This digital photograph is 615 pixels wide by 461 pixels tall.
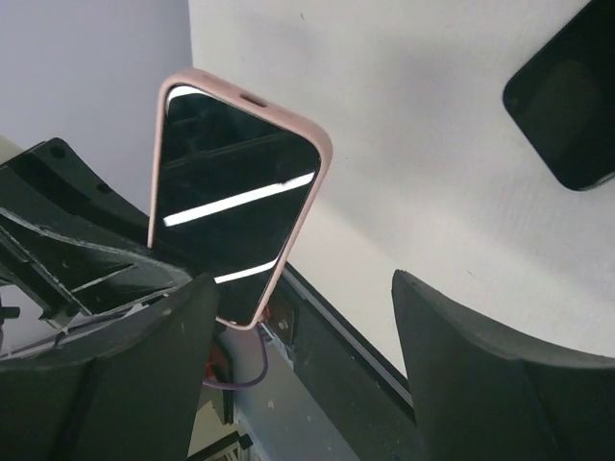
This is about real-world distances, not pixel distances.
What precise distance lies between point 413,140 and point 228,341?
62.5 cm

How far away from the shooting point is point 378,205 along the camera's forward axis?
31.4 centimetres

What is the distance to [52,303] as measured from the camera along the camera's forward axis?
0.743 feet

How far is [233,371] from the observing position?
780 millimetres

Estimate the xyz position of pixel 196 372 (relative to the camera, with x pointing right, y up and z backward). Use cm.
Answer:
(-3.6, -4.4, -12.0)

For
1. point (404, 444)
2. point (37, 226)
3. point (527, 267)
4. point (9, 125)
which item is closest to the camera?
point (37, 226)

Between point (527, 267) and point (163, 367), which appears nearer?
point (163, 367)

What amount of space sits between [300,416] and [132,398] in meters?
0.538

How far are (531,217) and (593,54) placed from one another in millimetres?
84

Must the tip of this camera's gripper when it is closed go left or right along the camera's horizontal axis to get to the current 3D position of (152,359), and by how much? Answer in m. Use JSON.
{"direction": "left", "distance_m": 0.035}

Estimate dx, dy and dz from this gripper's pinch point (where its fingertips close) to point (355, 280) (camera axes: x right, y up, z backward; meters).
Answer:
(0.047, -0.027, -0.218)

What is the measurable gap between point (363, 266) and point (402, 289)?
0.217m

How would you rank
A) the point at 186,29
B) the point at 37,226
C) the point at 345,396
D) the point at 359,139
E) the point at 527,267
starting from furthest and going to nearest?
the point at 186,29
the point at 345,396
the point at 359,139
the point at 527,267
the point at 37,226

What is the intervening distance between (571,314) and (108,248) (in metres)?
0.258

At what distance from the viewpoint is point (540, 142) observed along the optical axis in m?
0.193

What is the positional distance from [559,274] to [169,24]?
25.41 inches

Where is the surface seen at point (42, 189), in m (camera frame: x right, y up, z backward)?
(-0.153, 0.026, -0.213)

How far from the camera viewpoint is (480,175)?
23.1cm

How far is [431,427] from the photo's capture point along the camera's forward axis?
0.104 meters

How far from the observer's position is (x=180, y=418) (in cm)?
10.6

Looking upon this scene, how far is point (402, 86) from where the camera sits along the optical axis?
26.4 cm

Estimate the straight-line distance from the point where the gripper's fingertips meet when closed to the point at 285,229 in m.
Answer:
0.035

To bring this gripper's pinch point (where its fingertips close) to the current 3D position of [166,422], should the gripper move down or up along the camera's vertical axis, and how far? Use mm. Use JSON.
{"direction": "down", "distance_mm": 31}

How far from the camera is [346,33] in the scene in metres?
0.295

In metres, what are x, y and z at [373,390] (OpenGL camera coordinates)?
(0.066, -0.158, -0.381)

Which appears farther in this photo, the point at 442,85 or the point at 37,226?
the point at 442,85

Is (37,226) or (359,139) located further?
(359,139)
